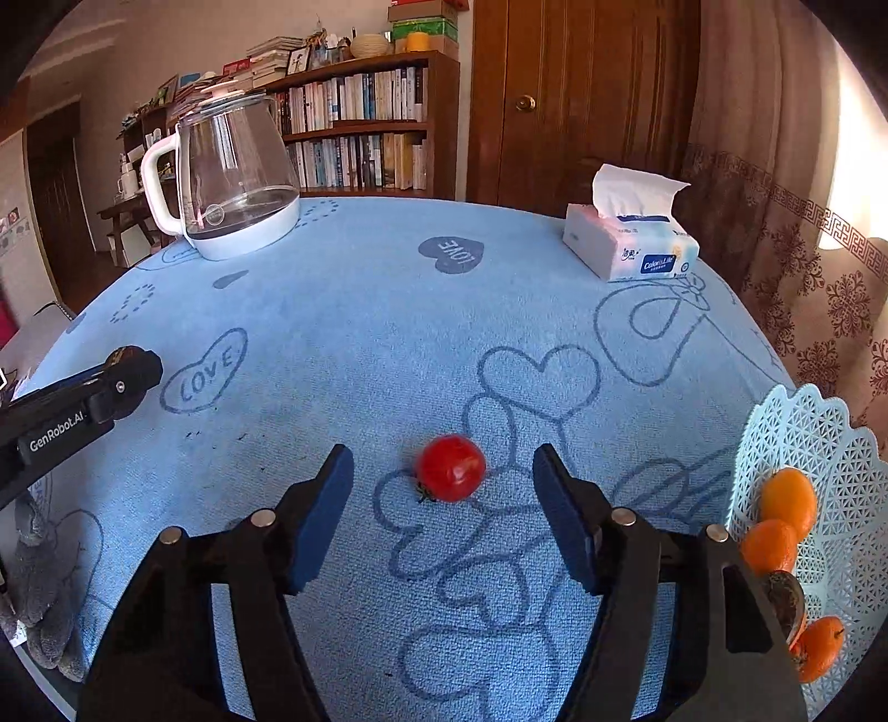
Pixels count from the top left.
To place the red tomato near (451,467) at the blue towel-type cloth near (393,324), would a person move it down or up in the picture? Up.
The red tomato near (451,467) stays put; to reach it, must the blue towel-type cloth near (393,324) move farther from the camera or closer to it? Closer.
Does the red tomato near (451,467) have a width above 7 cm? No.
